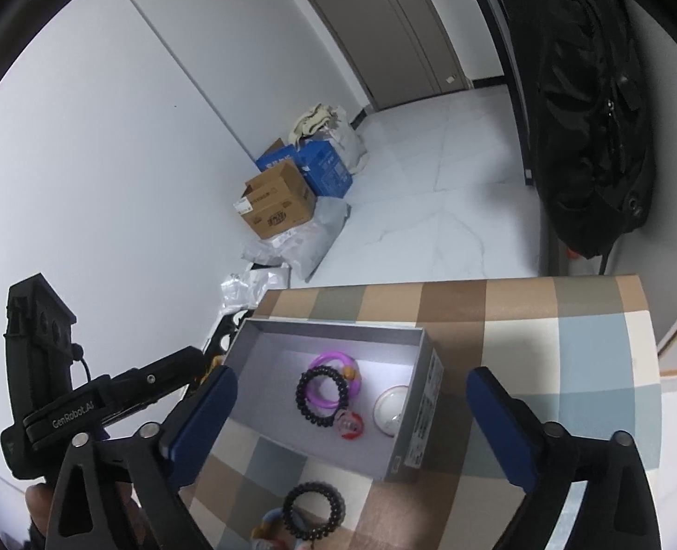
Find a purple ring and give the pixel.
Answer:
(329,358)

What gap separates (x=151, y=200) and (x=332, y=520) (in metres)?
1.085

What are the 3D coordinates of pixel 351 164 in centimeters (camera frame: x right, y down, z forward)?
(6.3, -59.9, 146.4)

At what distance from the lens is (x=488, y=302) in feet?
0.721

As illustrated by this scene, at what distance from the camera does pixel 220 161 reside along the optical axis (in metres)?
1.108

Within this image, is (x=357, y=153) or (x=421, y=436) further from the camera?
(x=357, y=153)

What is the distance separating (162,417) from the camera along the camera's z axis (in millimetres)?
824

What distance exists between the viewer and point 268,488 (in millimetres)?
199

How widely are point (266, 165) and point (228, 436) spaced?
1234 millimetres

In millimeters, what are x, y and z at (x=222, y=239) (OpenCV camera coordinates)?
(-486, -150, 1125)

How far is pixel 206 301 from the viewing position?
104.7cm

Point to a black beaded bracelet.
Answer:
[300,396]

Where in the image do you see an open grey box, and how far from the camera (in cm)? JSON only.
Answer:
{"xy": [337, 326], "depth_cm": 20.9}

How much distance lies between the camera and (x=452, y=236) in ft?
2.859

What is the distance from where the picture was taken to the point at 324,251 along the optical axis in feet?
3.690

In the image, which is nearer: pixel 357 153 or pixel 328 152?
pixel 328 152

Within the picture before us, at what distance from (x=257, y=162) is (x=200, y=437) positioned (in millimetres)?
1388

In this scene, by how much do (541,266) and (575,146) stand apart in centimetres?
50.7

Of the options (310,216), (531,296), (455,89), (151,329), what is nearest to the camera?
(531,296)

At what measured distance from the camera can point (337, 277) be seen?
101.7cm
